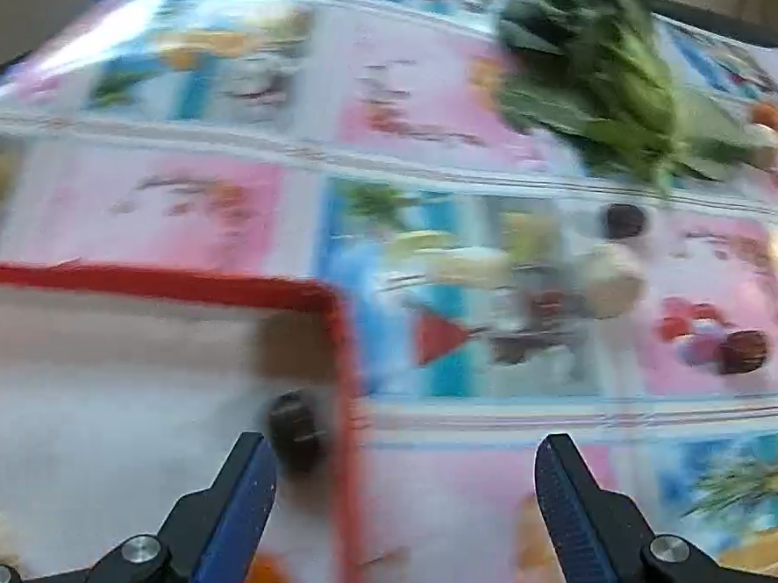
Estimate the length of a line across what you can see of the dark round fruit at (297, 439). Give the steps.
True span ~ 2.8 cm
Endpoints: (279, 395), (311, 472)
Apparent span = sqrt((311 - 279)**2 + (472 - 395)**2) = 83 px
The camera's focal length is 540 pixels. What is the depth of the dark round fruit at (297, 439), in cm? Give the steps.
Distance from the camera = focal length * true span / apparent span = 540 * 2.8 / 83 = 18.2 cm
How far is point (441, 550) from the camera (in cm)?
17.3
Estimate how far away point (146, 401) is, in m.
0.189
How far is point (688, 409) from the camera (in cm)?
20.8
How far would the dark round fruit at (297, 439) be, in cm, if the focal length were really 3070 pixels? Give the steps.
Distance from the camera = focal length * true span / apparent span = 3070 * 2.8 / 83 = 103.6 cm
